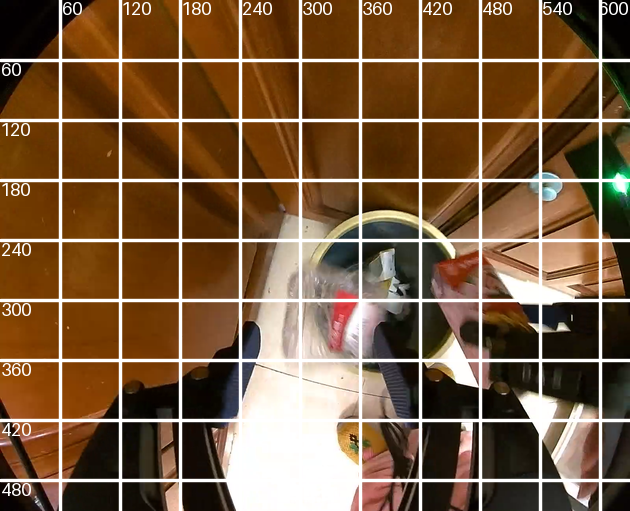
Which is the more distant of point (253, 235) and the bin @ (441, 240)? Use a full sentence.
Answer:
Between the bin @ (441, 240) and point (253, 235), the one that lies farther from the camera is point (253, 235).
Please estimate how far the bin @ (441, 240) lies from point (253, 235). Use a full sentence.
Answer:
The distance from the bin @ (441, 240) to point (253, 235) is 0.317 m.
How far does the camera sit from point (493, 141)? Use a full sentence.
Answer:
From the look of it, point (493, 141) is 0.146 m from the camera.
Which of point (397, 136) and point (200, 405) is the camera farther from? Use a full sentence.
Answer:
Of the two, point (397, 136) and point (200, 405), the farther is point (397, 136).
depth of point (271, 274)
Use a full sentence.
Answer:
Point (271, 274) lies at roughly 0.539 m from the camera.
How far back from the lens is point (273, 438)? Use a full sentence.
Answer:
The estimated depth of point (273, 438) from the camera is 0.476 m.
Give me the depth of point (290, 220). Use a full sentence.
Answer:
Point (290, 220) is at a depth of 0.551 m.
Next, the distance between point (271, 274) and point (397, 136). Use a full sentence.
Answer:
The real-world distance between point (271, 274) and point (397, 136) is approximately 0.407 m.
